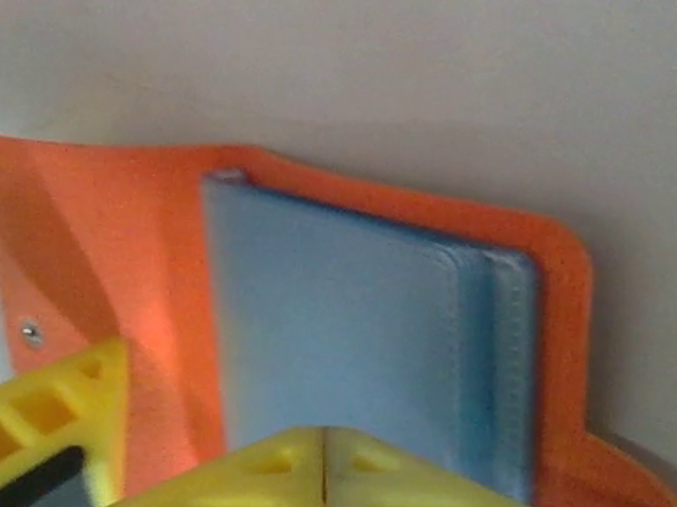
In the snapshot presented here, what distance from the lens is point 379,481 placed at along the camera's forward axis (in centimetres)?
7.7

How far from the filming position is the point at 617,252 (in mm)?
94

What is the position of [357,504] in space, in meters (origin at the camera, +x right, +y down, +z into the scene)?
(0.002, 0.026, 0.072)

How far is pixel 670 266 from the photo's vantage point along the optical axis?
9.1 cm

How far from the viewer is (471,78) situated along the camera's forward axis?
10.0 centimetres

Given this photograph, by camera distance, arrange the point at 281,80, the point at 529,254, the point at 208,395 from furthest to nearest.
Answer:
the point at 208,395 > the point at 281,80 > the point at 529,254

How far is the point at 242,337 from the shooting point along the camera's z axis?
130 millimetres

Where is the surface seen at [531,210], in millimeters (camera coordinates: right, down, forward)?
(28, -6, 100)

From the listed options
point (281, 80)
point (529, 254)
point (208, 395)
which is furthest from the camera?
point (208, 395)

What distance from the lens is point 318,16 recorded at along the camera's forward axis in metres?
0.11

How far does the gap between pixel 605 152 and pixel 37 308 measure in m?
0.15

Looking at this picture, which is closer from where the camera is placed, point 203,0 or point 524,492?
point 524,492

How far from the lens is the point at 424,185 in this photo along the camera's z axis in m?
0.11

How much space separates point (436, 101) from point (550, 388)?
46 mm

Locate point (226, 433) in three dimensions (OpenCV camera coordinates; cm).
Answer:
(-2.3, 3.7, 14.3)

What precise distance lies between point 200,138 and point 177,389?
0.180 ft

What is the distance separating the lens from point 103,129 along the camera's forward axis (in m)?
0.16

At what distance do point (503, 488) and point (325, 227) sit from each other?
0.158 ft

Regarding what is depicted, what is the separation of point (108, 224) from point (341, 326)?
6.5cm

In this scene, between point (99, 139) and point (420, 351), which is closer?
point (420, 351)

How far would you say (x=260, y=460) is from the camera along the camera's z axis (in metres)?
0.08

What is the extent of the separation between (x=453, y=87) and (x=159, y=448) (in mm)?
108
